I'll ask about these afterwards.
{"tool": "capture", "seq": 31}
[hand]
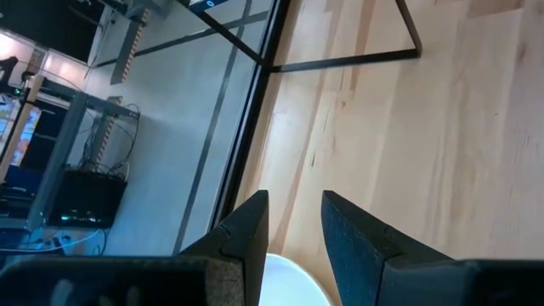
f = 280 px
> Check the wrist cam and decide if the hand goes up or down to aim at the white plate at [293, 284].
Down
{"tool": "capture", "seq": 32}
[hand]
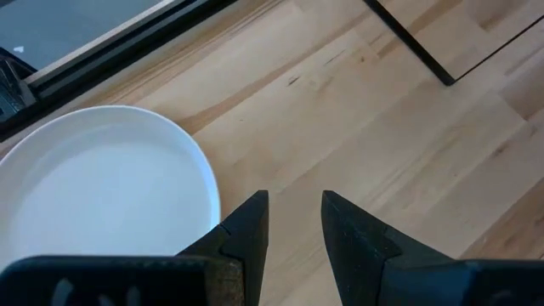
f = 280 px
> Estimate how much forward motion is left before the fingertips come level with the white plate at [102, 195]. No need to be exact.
0.11 m
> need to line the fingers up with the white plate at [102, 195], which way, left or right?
Left
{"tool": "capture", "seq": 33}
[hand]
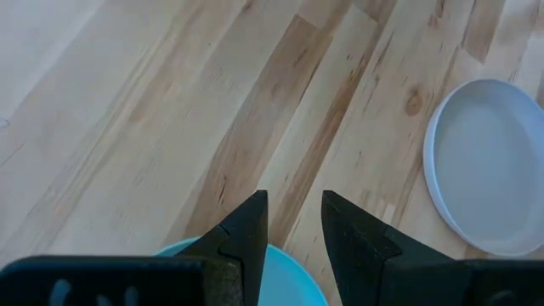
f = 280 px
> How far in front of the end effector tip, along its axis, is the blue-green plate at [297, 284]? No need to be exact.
0.08 m
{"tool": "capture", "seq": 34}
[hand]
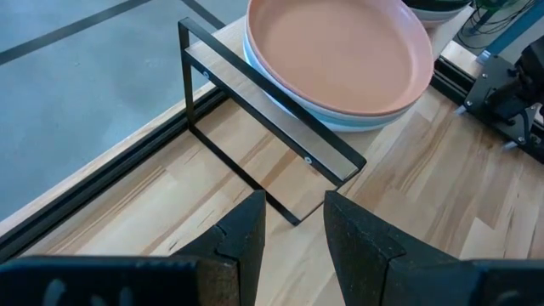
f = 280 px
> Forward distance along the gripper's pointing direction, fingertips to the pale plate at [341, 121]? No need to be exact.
0.13 m
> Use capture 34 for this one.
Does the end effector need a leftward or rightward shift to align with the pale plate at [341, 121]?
Right
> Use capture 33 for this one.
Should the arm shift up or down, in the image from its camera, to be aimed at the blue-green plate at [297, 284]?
Down
